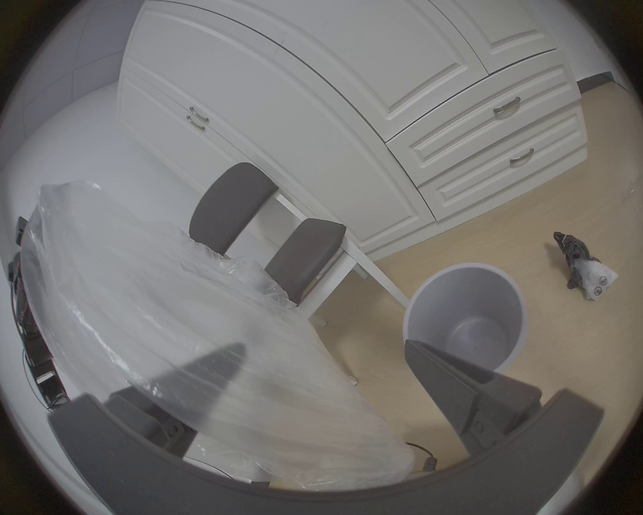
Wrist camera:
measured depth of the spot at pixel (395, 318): 60.2 centimetres
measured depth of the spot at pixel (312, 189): 65.9 centimetres
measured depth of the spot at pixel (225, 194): 58.1 centimetres
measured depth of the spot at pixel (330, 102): 40.8 centimetres
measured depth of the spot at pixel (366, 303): 76.5 centimetres
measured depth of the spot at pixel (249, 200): 60.6 centimetres
